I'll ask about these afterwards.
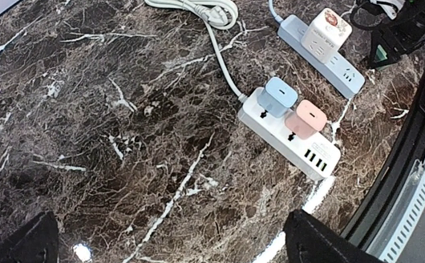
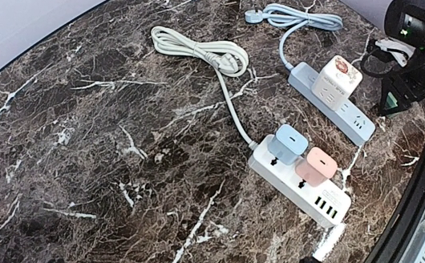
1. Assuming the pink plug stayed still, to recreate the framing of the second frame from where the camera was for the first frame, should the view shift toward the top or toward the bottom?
Toward the top.
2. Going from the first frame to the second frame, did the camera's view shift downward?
No.
